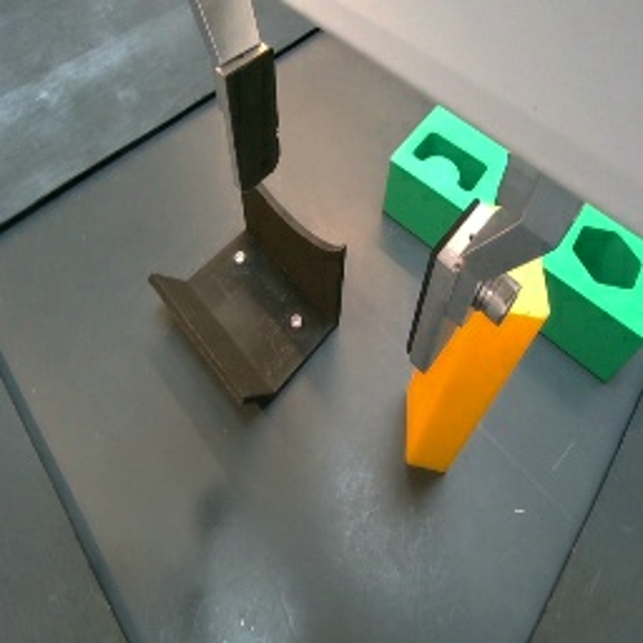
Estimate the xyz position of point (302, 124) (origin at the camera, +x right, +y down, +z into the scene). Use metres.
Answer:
(-0.014, -0.177, 0.468)

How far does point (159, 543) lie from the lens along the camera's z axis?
26.6 centimetres

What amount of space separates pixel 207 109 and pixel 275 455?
1.126ft

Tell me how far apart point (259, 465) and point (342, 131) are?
311 millimetres

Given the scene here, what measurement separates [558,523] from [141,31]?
0.54 meters

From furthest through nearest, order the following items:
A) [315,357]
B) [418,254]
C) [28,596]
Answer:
[418,254], [315,357], [28,596]

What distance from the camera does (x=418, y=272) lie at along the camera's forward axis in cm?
37.2

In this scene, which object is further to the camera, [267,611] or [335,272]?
[335,272]

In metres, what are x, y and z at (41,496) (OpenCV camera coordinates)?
(-0.184, 0.089, 0.262)

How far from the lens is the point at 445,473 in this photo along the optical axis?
289 millimetres

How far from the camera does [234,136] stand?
0.15 m

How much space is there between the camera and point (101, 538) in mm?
267

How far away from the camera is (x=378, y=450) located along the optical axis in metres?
0.30

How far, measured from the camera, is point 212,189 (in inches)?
16.39

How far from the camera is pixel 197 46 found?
47.5 cm

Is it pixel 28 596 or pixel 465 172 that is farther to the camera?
pixel 465 172

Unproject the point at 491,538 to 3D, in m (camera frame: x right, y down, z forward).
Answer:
(0.123, 0.113, 0.270)

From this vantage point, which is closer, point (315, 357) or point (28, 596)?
point (28, 596)

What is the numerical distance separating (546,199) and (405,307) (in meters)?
0.27

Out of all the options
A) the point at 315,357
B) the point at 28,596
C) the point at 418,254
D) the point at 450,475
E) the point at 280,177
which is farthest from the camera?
the point at 280,177

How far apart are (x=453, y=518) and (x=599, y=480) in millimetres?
115

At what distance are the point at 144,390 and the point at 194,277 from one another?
8.8cm

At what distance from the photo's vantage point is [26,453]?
27.7cm
